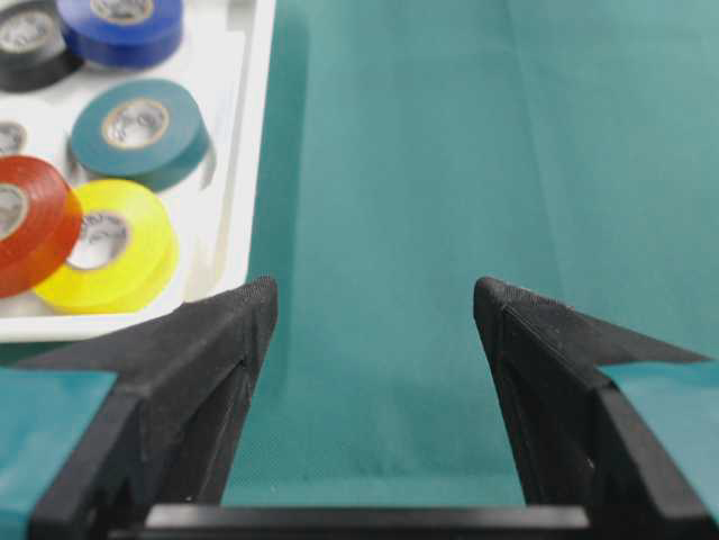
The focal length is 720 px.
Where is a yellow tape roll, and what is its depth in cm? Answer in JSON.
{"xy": [120, 264], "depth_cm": 34.4}
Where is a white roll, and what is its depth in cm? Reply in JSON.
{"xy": [30, 132], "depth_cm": 39.6}
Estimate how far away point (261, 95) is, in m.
0.373
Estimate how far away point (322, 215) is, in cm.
37.5
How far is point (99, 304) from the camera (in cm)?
33.4
